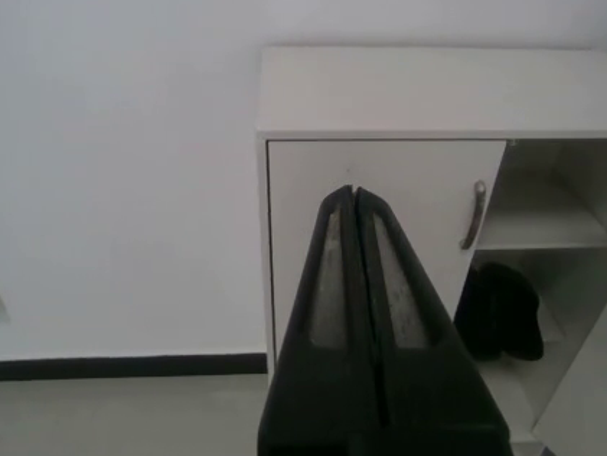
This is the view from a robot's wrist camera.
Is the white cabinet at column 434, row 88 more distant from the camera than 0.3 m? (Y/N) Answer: Y
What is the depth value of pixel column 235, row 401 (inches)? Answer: 43.4 in
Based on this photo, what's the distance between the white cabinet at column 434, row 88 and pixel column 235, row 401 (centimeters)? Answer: 84.6 cm
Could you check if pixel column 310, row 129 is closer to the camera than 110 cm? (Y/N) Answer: Y
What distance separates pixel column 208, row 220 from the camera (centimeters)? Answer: 88.2 cm
